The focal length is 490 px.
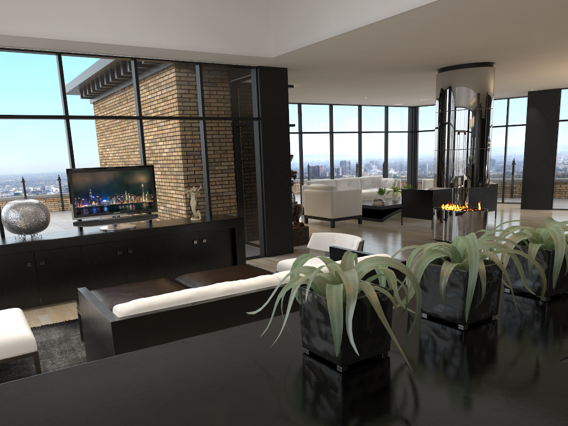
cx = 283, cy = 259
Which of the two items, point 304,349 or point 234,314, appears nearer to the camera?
point 304,349

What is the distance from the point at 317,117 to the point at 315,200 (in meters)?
3.10

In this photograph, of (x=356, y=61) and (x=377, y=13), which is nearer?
(x=377, y=13)

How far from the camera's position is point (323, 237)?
526cm

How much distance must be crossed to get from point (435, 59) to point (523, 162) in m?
7.31

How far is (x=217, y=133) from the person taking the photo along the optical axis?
6756mm

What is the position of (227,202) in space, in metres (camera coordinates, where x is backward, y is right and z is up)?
(-7.00, -0.81, 0.83)

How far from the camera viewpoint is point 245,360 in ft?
3.52

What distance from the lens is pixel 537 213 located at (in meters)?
11.1

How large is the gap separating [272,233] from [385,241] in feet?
7.14

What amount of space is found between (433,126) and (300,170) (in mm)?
4462

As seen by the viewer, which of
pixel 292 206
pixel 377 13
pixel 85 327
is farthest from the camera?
pixel 292 206

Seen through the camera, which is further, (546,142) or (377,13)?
(546,142)

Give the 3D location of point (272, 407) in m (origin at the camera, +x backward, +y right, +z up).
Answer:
(-0.87, -0.02, -0.26)

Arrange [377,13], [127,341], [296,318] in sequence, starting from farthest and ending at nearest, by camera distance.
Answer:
[377,13] > [127,341] > [296,318]

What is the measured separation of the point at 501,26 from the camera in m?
5.15

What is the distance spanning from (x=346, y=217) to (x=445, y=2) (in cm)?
615

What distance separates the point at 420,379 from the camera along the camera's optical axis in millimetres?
953

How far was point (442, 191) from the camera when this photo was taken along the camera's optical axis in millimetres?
9425

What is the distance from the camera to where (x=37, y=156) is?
18.4 feet

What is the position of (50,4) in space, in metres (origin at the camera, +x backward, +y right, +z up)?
(-4.88, -2.33, 2.54)

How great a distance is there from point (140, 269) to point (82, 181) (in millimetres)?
1168

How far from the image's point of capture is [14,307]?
5.08 m
